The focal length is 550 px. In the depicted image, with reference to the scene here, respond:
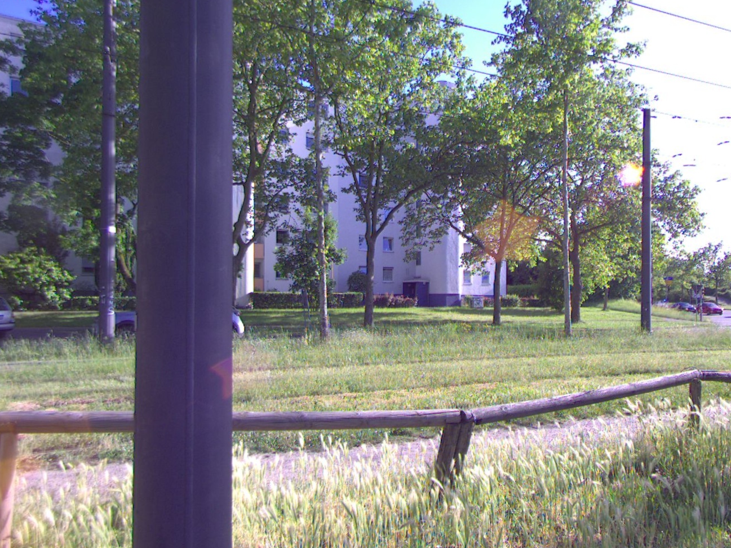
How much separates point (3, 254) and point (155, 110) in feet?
126

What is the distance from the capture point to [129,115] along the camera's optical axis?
191 centimetres

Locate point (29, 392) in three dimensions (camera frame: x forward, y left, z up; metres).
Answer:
(7.54, 4.37, -1.50)

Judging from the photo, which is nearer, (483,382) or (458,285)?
(483,382)

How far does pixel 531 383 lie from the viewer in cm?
820

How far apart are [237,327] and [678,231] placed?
28939 mm

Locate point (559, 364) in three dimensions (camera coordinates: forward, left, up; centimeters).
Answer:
(1030, -371, -167)

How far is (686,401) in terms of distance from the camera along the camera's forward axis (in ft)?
23.3

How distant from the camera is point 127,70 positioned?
6.26 feet

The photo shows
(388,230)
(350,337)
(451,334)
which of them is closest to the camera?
(350,337)

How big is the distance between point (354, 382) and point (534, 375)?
3.05m

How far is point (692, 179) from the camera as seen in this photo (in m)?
30.7

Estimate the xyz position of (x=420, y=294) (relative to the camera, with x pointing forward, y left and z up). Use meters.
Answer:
(52.00, -5.23, -1.93)

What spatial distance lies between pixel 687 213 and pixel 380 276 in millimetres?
27877

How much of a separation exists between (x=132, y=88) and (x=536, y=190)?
37125 millimetres

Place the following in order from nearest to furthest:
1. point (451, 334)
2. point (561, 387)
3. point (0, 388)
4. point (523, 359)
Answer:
point (561, 387), point (0, 388), point (523, 359), point (451, 334)

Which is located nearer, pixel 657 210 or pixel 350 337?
pixel 350 337

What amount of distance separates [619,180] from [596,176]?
1.28 meters

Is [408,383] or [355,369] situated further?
[355,369]

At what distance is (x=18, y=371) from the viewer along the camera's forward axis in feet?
31.0

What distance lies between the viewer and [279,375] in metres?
8.60

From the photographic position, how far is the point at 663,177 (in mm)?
31519

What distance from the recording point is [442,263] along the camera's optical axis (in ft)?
168
